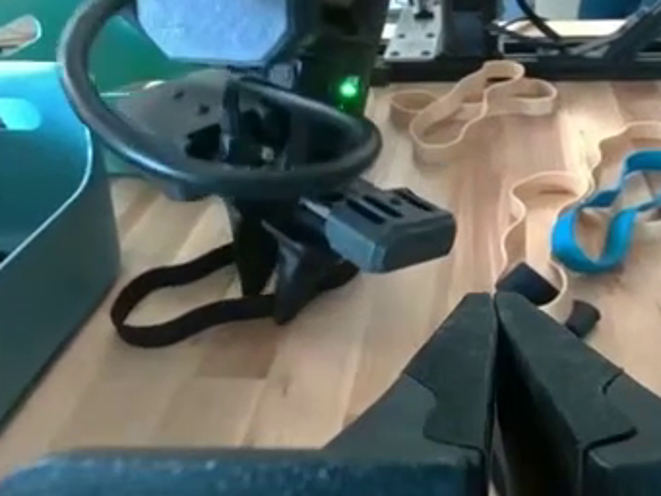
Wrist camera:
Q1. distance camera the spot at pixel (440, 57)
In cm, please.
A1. 59.3

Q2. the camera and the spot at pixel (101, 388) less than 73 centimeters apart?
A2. yes

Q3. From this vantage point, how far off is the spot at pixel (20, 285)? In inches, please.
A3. 12.5

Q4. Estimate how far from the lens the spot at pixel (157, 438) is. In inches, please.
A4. 12.1

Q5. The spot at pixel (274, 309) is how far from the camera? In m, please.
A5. 0.351

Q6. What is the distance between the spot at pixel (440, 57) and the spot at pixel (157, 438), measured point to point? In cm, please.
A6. 43.5

